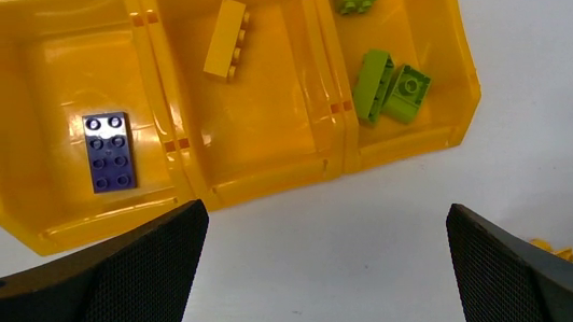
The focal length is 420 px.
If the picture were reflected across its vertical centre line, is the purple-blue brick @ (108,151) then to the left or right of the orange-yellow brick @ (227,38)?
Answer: Right
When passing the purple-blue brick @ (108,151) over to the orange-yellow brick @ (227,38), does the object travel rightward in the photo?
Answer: Yes
